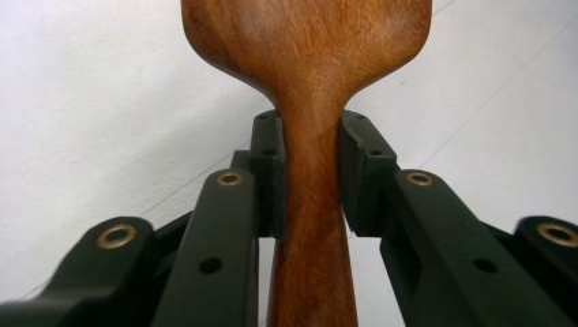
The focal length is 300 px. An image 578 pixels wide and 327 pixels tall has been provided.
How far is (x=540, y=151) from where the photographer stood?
0.233 metres

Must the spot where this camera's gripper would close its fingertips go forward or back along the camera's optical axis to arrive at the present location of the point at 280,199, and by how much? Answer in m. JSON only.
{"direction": "back", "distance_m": 0.025}

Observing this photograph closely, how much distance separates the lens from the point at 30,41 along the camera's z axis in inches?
8.50

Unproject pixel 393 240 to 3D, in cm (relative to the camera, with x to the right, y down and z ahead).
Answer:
(2.8, 2.1, 7.9)

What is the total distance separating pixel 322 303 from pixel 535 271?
51 millimetres

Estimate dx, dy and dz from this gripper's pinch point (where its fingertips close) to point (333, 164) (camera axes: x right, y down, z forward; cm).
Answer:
(1.0, 0.5, -0.9)

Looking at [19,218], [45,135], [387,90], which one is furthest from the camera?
[387,90]

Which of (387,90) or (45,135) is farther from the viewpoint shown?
(387,90)

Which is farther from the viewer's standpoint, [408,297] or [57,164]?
[57,164]

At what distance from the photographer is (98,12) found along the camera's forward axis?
233 mm

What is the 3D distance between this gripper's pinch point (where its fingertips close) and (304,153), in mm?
11

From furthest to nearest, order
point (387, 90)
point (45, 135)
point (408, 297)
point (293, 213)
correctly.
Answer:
point (387, 90)
point (45, 135)
point (293, 213)
point (408, 297)

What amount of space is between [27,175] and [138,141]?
66mm

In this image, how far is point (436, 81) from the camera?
24.8 centimetres

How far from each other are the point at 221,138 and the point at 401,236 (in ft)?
0.505

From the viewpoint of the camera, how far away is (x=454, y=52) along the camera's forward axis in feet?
0.862

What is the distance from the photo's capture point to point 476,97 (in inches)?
9.69

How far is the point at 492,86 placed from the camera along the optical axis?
253 mm

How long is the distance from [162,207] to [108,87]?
100 millimetres

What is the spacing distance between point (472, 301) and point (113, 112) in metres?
0.224

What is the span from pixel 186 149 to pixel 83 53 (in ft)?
0.365

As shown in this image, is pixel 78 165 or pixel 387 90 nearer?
pixel 78 165

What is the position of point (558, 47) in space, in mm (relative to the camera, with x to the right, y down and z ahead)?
(258, -112, 282)

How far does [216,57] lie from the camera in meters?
0.098

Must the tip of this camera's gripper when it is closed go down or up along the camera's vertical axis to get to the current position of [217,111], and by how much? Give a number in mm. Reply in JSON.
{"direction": "up", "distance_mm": 33}

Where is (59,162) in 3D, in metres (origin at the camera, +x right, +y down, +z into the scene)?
(-0.145, -0.001, 0.185)

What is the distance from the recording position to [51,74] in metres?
0.208
